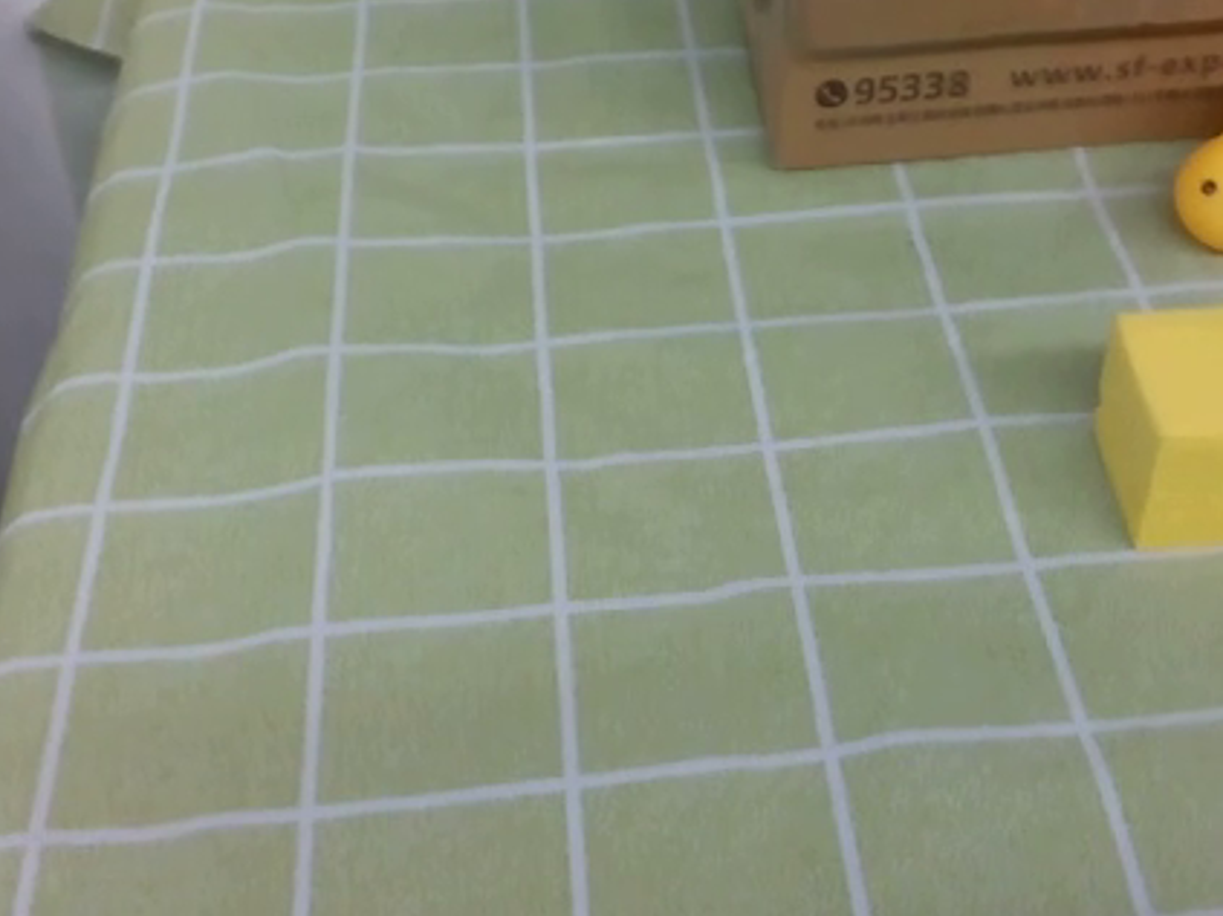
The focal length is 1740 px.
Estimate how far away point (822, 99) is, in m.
0.46
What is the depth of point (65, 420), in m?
0.41
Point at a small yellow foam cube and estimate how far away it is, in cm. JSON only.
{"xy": [1209, 420], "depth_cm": 35.1}
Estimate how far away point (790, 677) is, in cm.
34.8
